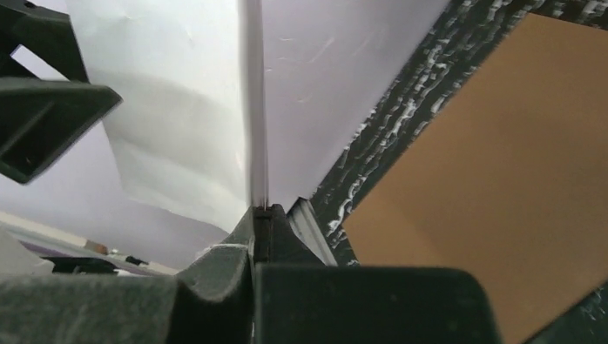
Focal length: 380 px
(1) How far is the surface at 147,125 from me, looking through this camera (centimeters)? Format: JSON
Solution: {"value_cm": 22.1}
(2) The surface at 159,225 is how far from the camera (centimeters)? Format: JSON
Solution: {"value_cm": 74.0}
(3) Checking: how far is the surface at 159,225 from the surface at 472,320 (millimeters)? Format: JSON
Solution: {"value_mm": 776}
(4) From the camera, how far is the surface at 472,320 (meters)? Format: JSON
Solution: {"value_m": 0.032}
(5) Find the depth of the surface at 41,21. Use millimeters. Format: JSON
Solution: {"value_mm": 245}
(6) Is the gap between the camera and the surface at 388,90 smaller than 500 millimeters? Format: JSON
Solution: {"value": false}
